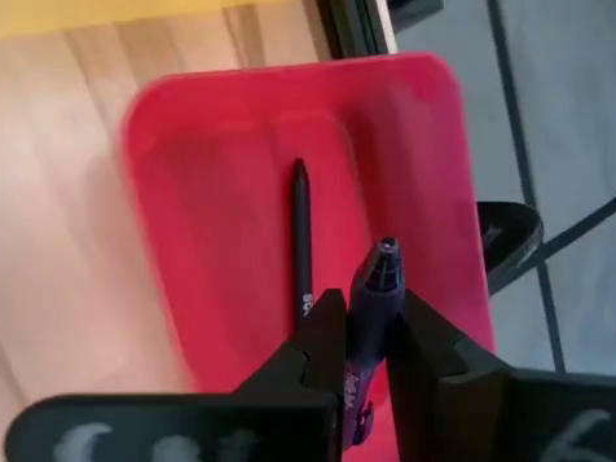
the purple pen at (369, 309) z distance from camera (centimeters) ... 9
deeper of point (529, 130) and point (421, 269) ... point (529, 130)
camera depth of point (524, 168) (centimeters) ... 169
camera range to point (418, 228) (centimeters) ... 20
